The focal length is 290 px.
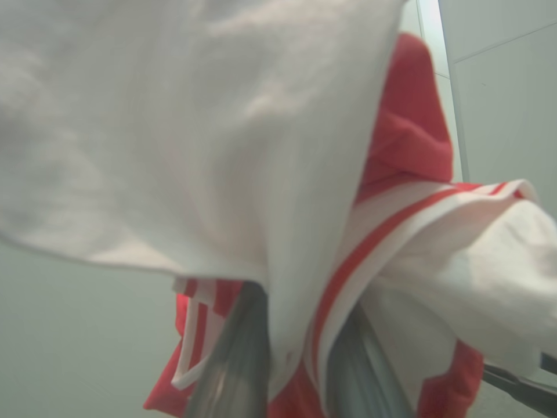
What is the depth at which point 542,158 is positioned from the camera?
96.6 centimetres

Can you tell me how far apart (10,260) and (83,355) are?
208mm

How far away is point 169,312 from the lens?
0.625m

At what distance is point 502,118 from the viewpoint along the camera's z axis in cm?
93.8

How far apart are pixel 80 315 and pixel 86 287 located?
0.051 metres

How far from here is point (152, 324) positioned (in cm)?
60.6

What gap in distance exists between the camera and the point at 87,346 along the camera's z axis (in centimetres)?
53.5

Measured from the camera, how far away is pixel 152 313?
1.988ft

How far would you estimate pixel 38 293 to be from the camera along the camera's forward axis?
1.617 ft

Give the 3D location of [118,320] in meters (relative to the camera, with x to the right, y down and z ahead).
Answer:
(-0.309, 0.216, 0.567)

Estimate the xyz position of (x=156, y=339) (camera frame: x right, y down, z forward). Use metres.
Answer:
(-0.254, 0.272, 0.608)

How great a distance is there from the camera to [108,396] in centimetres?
55.3

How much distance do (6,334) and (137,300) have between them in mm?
200

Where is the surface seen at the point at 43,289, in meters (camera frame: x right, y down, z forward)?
(-0.401, 0.137, 0.497)

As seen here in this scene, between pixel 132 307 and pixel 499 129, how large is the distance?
1233mm

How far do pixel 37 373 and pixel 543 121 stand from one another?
1587 mm

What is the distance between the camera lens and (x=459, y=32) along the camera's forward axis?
37.74 inches

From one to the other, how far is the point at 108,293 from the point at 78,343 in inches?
3.75
